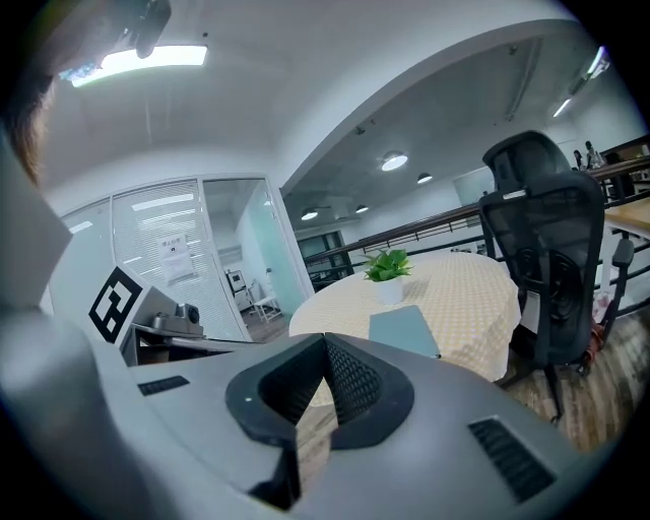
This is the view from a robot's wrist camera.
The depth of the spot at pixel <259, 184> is 7.0 feet.
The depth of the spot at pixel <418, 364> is 0.2 feet.
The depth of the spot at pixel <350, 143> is 9.6 feet.
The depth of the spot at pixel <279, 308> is 9.5 feet.
